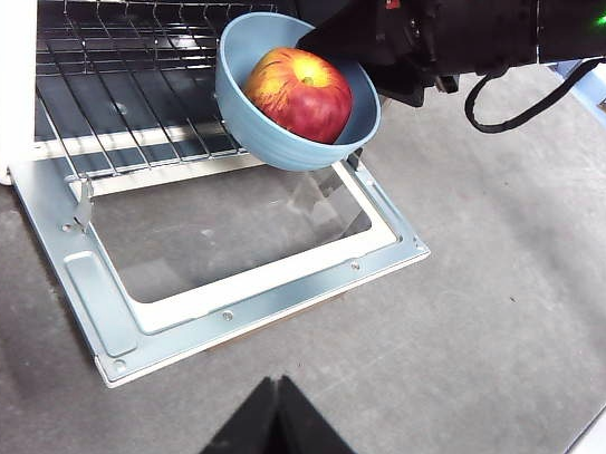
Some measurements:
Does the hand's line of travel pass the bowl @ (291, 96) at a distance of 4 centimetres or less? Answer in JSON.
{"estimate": false}
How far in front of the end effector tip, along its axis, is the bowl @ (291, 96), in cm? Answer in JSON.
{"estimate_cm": 25.4}
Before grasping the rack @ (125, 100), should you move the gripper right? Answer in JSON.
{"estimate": false}
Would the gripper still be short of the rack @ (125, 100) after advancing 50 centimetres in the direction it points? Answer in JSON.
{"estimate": false}
